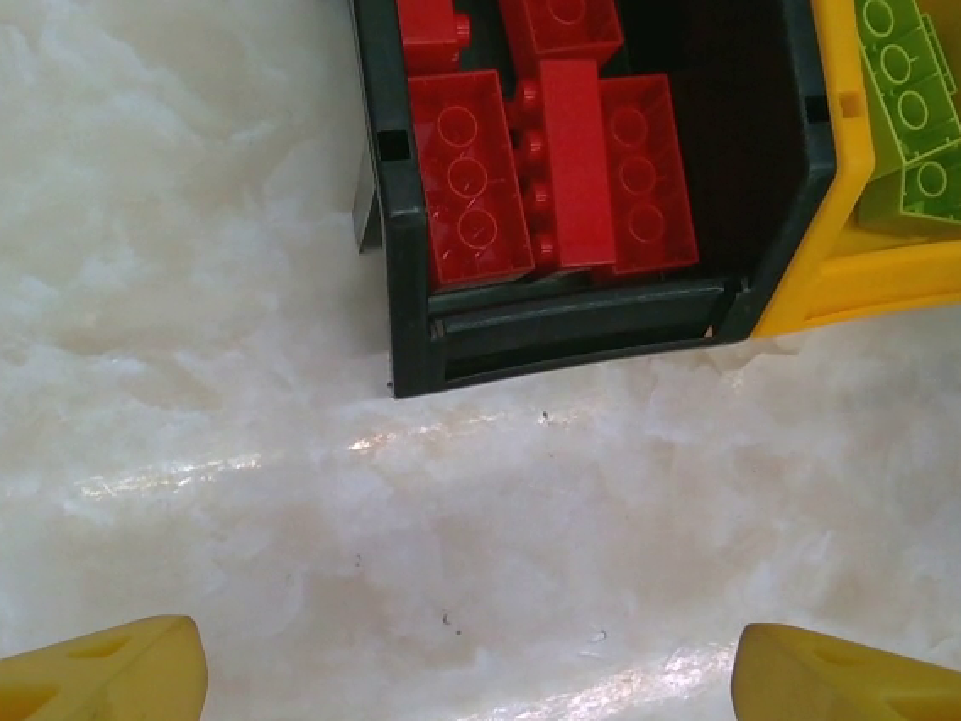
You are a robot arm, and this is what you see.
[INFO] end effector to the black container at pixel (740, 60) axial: 14.6 cm
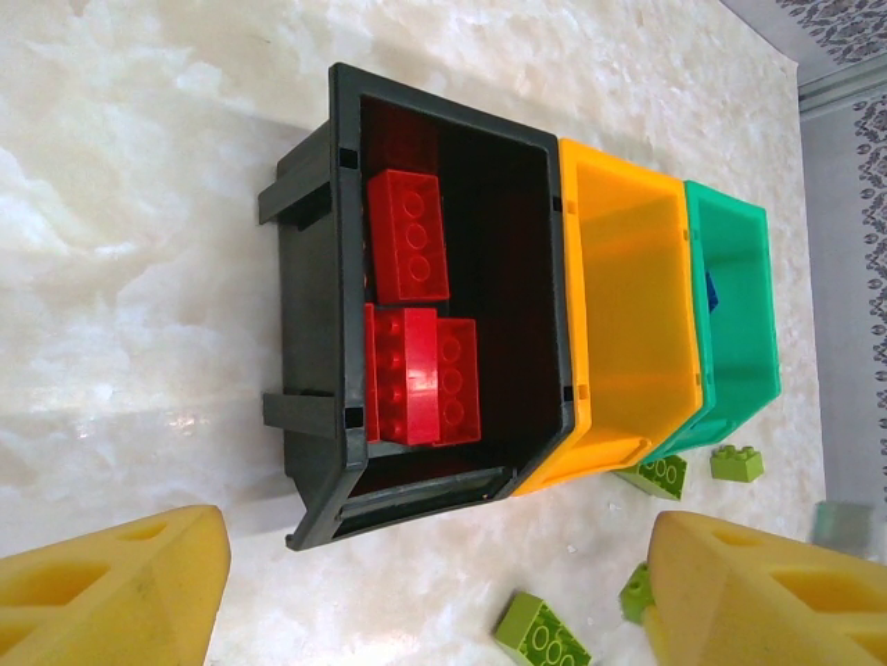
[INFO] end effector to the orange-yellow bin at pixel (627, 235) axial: 27.9 cm
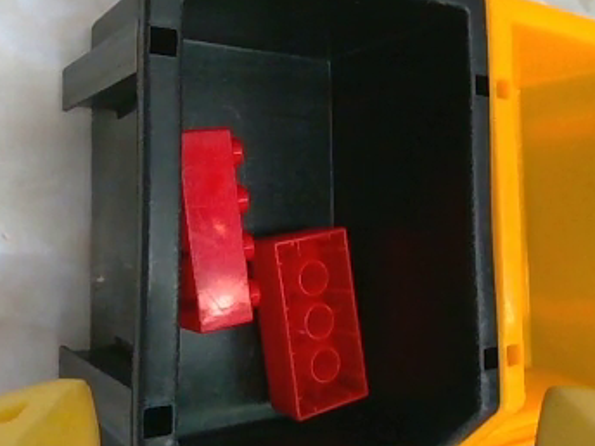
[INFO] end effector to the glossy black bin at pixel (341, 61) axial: 20.1 cm
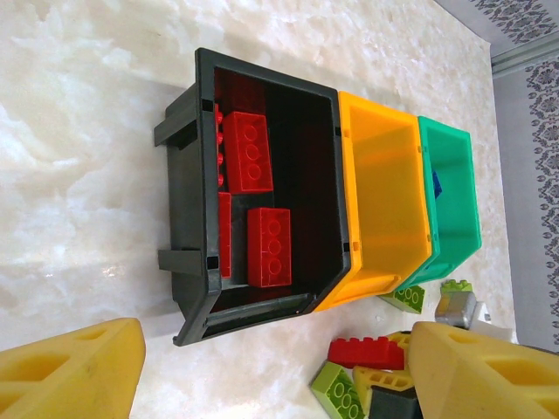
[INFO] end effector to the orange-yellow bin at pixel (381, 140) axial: 28.5 cm
